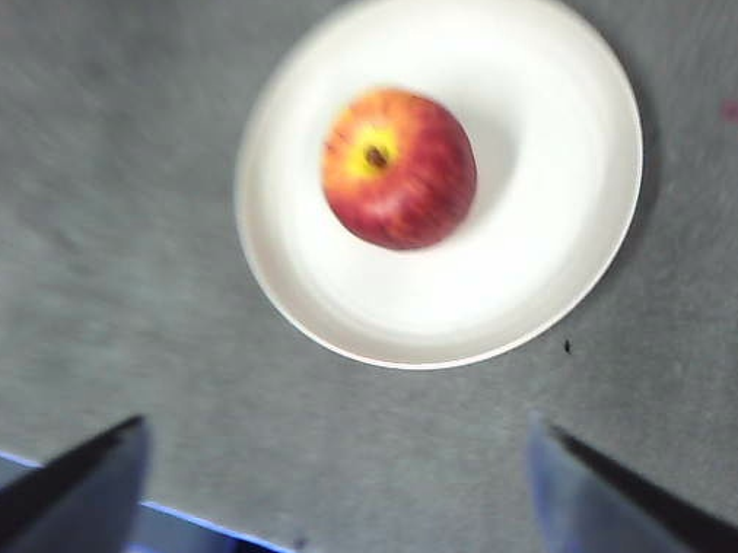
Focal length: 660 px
Tool tip moves 100 mm along its heading. Still short of the apple afterwards? yes
Should the hand be moved left or right to match up with the plate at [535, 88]? right
how far sideways is the apple from the tool tip
Give it in mm. 19 right
Tell me whether the jaws would still fall short of the plate once pushed 100 mm along their axis. yes
